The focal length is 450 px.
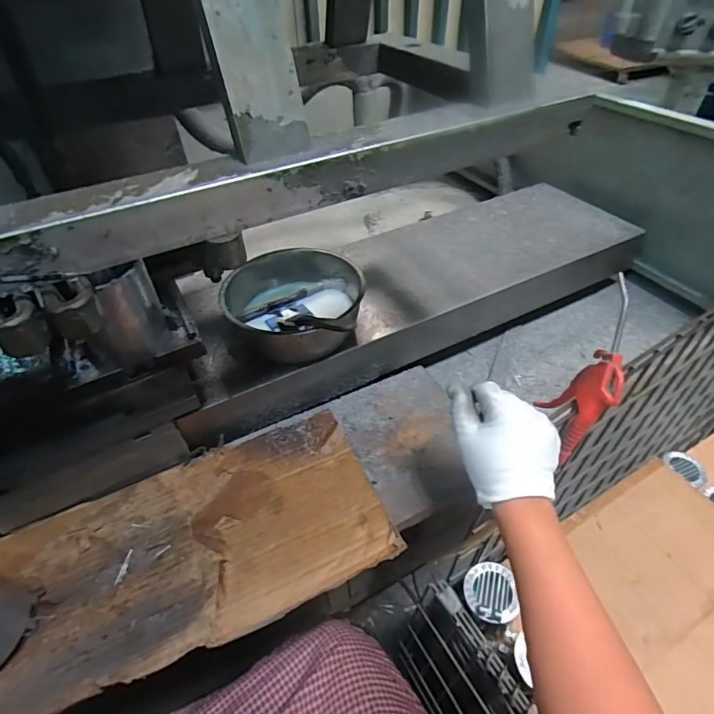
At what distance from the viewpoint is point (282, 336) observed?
0.541m

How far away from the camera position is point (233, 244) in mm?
344

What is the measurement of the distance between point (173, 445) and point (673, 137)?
2.966ft

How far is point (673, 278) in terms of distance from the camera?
0.797m

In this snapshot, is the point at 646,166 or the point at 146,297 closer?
the point at 146,297

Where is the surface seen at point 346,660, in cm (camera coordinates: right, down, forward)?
(-1.3, 37.6, 55.4)

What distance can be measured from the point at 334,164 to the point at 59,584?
1.632 ft

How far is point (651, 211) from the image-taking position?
0.820 meters

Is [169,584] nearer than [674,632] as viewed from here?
Yes

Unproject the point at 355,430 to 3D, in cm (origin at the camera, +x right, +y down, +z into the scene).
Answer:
(-0.2, 9.5, 58.2)

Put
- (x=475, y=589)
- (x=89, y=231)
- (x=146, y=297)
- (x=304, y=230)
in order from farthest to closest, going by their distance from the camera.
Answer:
1. (x=304, y=230)
2. (x=475, y=589)
3. (x=146, y=297)
4. (x=89, y=231)

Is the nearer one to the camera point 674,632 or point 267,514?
point 267,514

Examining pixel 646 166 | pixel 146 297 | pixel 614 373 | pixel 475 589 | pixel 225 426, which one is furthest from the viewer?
pixel 646 166

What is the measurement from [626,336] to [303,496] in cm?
62.6

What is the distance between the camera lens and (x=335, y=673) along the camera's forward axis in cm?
54.1

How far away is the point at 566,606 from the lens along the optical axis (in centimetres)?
34.1

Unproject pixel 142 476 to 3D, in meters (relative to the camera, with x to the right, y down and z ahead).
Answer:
(-0.258, 0.144, 0.538)

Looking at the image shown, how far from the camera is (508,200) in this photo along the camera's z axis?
90.6cm

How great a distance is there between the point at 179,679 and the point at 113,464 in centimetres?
52.5

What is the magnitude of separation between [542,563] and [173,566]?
36.0 cm

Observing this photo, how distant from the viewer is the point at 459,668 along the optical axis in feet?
2.415

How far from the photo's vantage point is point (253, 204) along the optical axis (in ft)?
1.107

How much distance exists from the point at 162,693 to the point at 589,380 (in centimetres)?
87.1
